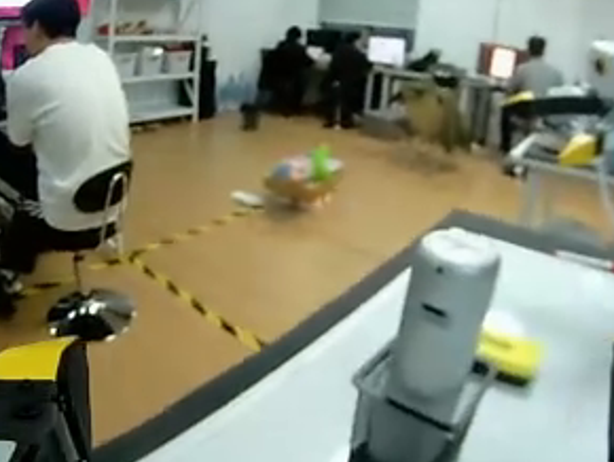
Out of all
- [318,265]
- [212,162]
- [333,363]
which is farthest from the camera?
[212,162]

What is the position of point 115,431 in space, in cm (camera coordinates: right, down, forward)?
(-57.7, 61.7, 116.8)

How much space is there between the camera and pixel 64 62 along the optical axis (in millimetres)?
1173

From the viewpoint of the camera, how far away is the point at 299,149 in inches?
164.14

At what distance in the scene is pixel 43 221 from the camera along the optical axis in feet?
4.251

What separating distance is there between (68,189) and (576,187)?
371.6 centimetres

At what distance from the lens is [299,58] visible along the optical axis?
17.267 ft

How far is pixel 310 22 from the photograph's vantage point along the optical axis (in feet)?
18.803

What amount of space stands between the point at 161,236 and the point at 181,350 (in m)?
0.959

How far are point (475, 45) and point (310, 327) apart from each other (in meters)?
4.902

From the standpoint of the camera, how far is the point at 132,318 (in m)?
1.684

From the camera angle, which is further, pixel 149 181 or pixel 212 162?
pixel 212 162

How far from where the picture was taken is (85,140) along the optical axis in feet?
4.019

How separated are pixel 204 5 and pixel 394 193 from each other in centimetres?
329.3

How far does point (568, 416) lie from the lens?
0.347 metres

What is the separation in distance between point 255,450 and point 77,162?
117.6 centimetres

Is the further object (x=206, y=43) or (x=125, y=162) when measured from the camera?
(x=206, y=43)

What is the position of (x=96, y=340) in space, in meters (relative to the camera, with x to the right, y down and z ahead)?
(-0.792, 0.434, 1.533)

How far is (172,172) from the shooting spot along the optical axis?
10.854 feet

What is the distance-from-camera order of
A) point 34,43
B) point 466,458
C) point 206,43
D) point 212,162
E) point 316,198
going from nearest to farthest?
point 466,458 < point 34,43 < point 316,198 < point 212,162 < point 206,43

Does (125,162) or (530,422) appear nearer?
(530,422)

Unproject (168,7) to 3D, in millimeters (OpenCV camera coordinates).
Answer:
(-1595, -2379, 4338)

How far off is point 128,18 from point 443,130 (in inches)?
133.61
